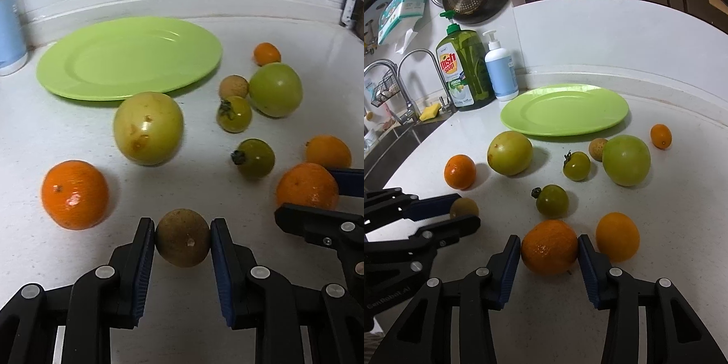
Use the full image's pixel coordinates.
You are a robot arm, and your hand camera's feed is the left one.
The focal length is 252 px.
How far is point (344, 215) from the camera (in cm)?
10.0
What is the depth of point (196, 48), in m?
0.28
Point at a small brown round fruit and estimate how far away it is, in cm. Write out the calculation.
Location: (183, 237)
Edges: (183, 208), (183, 268)
Apparent size = 268 - 208 = 60 px
True size ~ 2.8 cm
Distance = focal length * true size / apparent size = 252 * 2.8 / 60 = 11.8 cm
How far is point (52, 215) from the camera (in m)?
0.12
